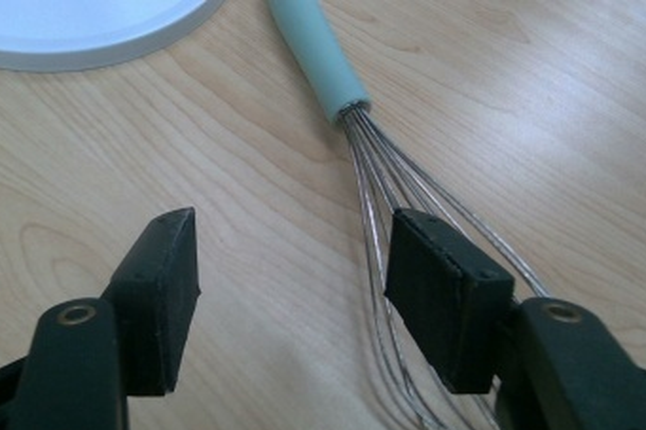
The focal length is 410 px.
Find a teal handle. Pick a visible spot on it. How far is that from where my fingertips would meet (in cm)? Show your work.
Where the fingertips would meet: pixel (302, 251), depth ≈ 11.2 cm
Teal handle: pixel (324, 57), depth ≈ 20.3 cm
Ahead = object depth - fingertip depth = 20.3 - 11.2 = 9.1 cm
Right of the fingertips ≈ 1.8 cm
Down from the fingertips ≈ -9.0 cm
Distance = √(ahead² + right² + down²) = √(9.1² + 1.8² + (-9.0)²) = 12.9 cm
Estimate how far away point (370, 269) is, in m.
0.18
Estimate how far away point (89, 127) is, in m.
0.20
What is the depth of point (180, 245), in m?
0.09
